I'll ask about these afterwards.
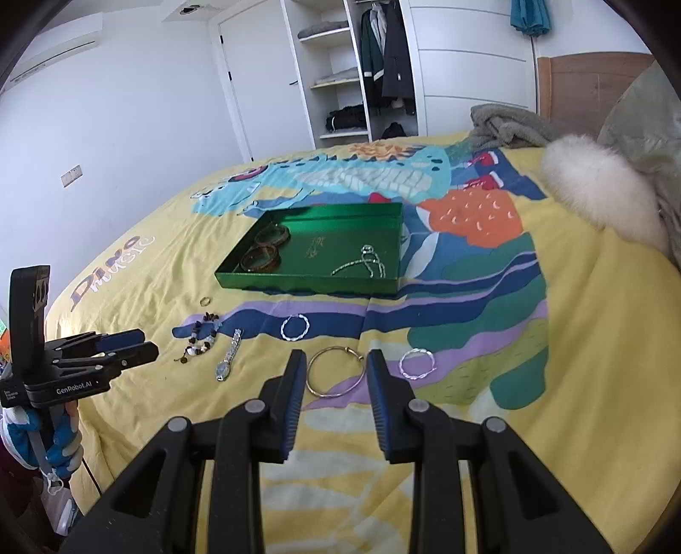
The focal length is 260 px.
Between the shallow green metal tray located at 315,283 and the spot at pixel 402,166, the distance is 21.6 inches.
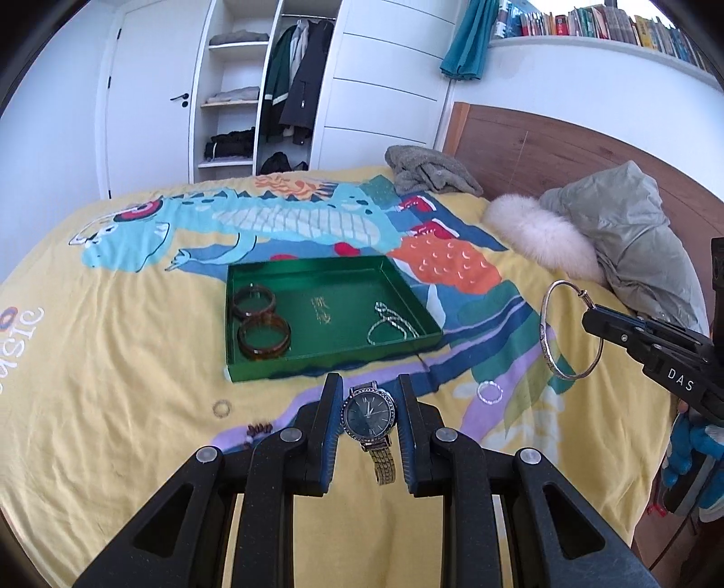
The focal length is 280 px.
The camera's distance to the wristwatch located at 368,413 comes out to 4.2 inches.
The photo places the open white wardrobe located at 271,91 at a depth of 44.5 inches.
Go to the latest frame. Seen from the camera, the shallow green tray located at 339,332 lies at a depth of 16.1 inches.
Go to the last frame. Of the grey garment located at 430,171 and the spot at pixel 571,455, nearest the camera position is the spot at pixel 571,455.
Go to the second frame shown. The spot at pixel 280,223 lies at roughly 25.0 inches from the camera.
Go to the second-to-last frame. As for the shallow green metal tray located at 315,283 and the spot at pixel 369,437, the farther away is the shallow green metal tray located at 315,283.
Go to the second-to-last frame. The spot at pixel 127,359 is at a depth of 6.5 inches.
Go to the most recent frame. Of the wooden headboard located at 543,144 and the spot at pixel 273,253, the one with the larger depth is the wooden headboard located at 543,144.
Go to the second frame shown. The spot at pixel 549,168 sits 28.9 inches from the camera.
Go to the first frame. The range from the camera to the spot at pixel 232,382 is 11.5 inches.
